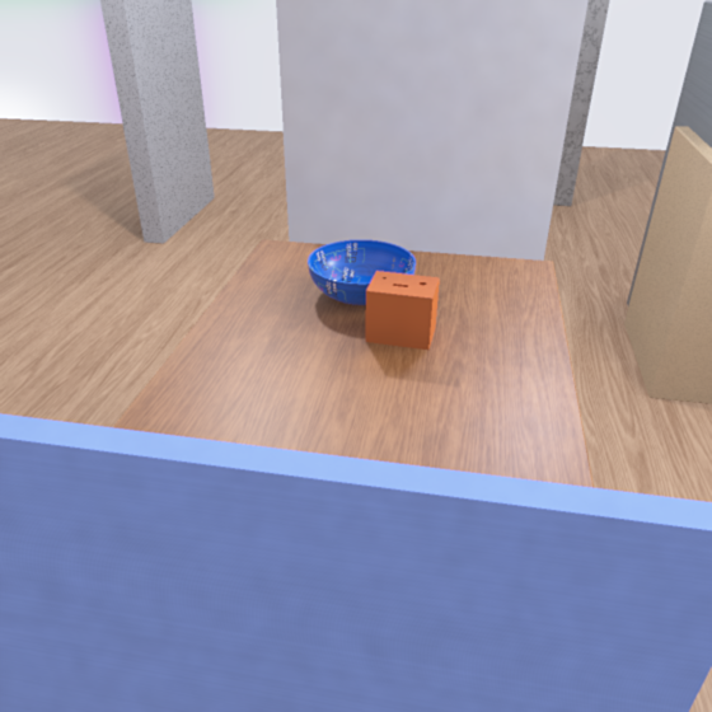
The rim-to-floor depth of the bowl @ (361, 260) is 4.9 centimeters.
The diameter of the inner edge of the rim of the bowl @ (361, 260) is 15.7 centimeters.
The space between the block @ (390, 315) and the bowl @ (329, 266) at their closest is 0.6 centimeters.
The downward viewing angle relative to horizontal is 32 deg.
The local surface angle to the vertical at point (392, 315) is 0 deg.
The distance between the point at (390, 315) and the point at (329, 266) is 22.1 centimeters.
